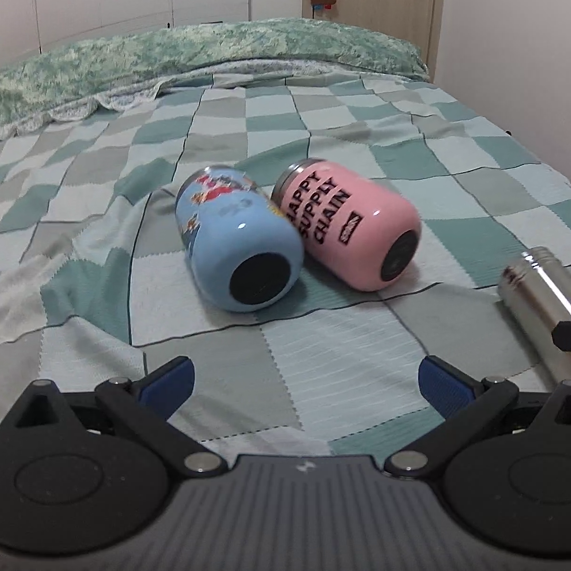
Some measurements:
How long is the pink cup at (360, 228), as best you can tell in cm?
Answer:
About 13.0 centimeters
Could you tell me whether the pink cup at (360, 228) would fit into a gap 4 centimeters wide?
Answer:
Nope
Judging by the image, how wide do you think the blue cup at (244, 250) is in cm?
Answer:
About 7.6 centimeters
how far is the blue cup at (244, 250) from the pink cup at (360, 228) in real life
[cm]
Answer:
About 8.2 centimeters
